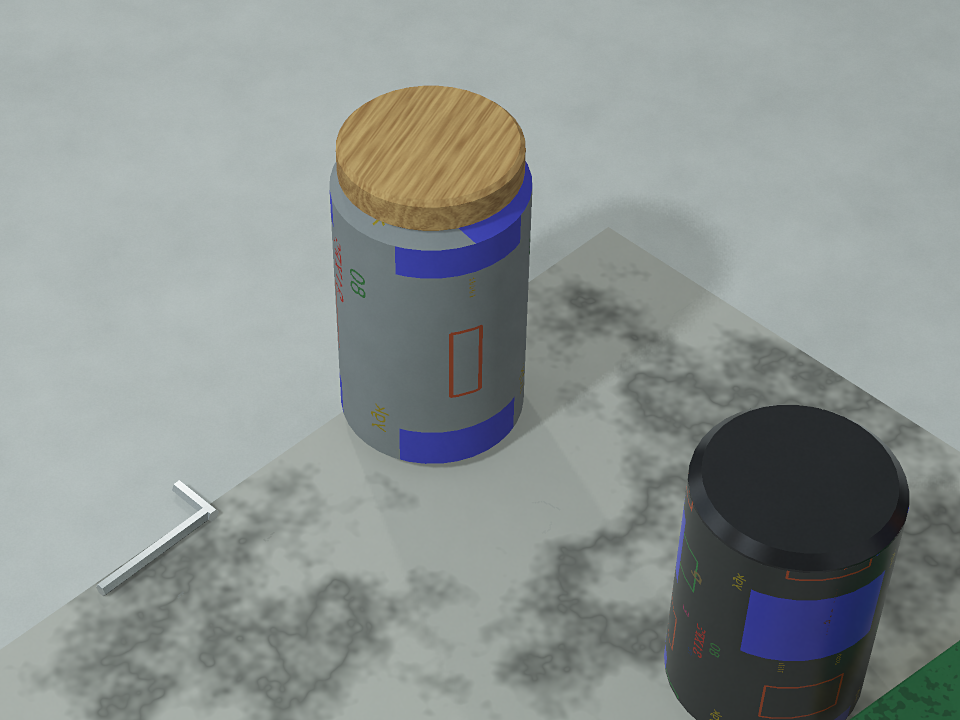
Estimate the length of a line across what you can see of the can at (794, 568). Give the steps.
Physical span ≈ 7.2 cm
Edges: (678, 552), (889, 581)
Span in the image = √((889 − 678)² + (581 − 552)²) = 213 px
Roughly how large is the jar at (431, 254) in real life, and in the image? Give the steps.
Physical span ≈ 15.4 cm
Edges: (431, 86), (431, 463)
Span in the image = 463 − 86 = 377 px
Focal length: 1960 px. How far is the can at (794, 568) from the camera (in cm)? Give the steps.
Depth = focal length × physical span / span in the image = 1960 × 7.2 / 213 = 66.3 cm
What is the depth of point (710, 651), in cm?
68.3
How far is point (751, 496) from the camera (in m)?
0.650
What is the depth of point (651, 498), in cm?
79.4
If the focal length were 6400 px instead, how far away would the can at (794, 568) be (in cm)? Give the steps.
Depth = focal length × physical span / span in the image = 6400 × 7.2 / 213 = 216.3 cm
